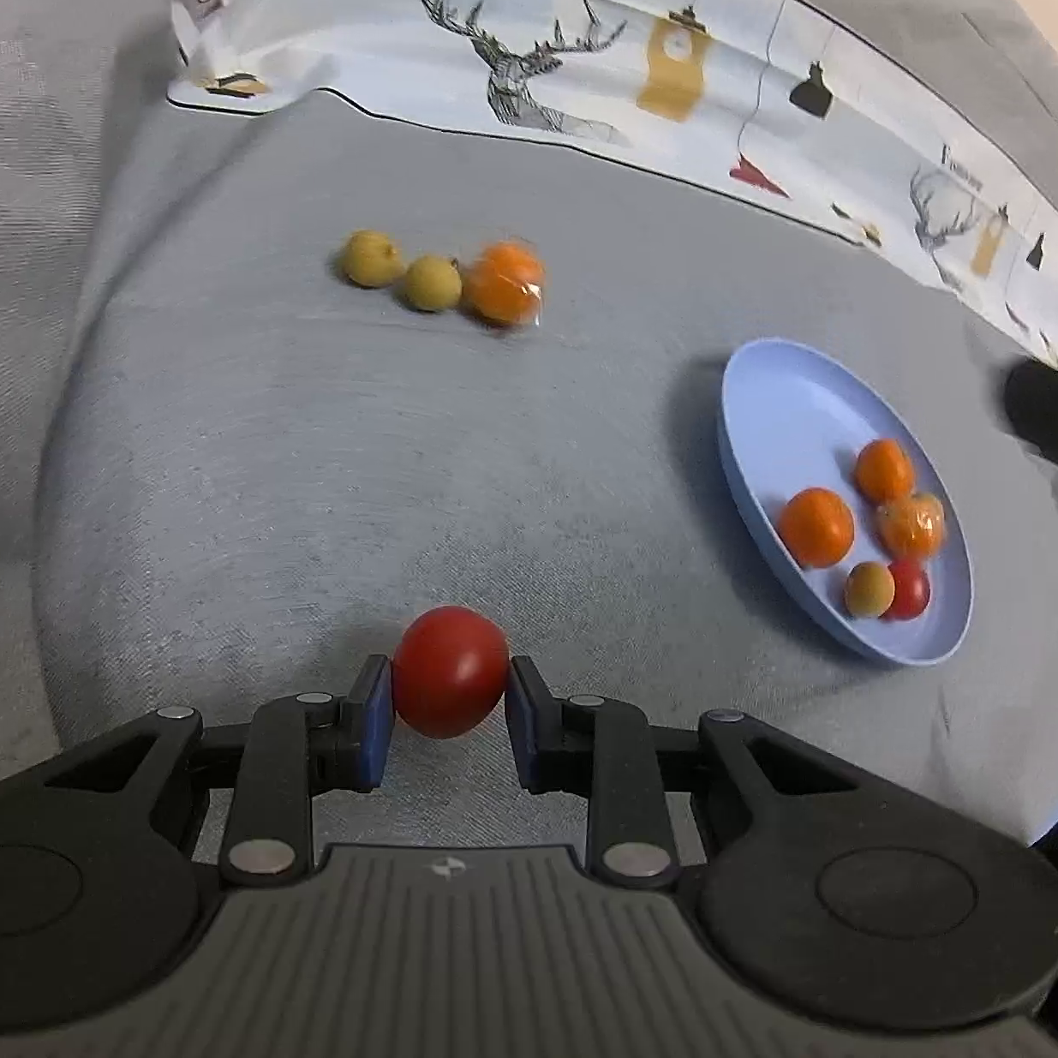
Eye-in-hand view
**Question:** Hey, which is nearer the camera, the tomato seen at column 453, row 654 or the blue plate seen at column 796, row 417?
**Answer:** The tomato, I think.

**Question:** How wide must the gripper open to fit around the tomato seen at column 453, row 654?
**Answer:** Just about 1.0 inches.

